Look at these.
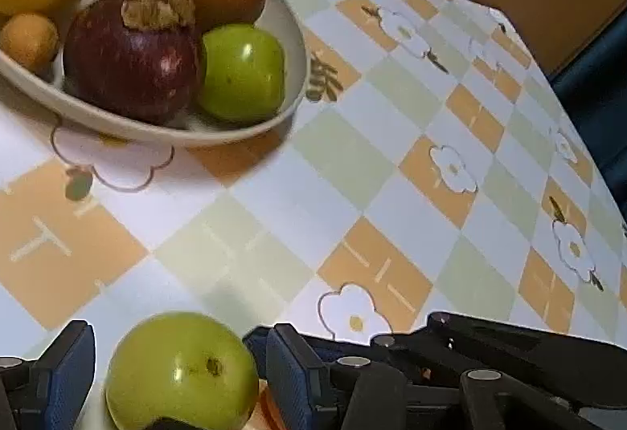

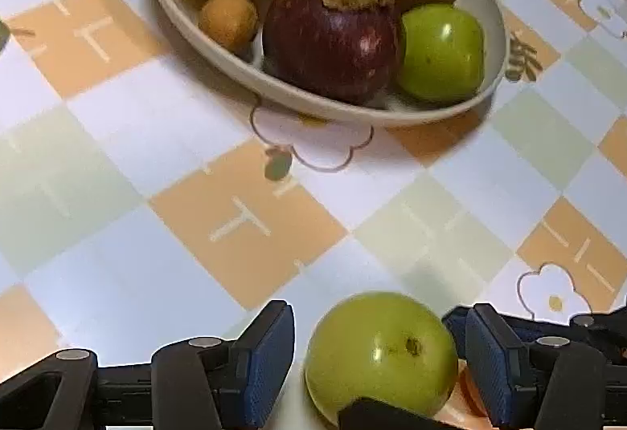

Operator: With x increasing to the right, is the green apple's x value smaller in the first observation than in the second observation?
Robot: Yes.
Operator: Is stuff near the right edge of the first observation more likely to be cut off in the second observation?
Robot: Yes.
